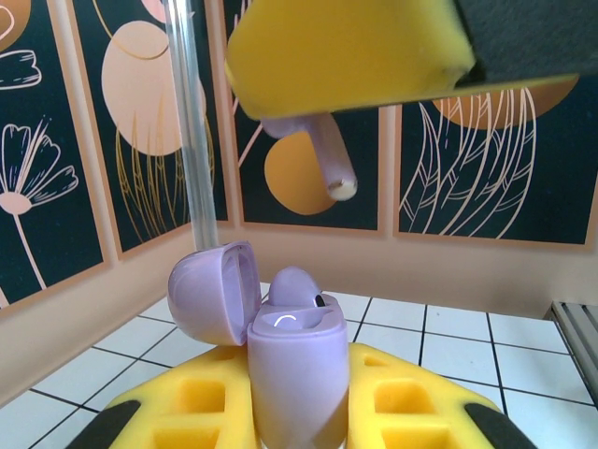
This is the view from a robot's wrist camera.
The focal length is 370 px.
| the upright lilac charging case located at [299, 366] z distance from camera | 6.5 centimeters |
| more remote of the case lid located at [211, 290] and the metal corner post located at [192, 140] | The metal corner post |
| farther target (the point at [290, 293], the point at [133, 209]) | The point at [133, 209] |
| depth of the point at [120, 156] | 66.7 centimeters |
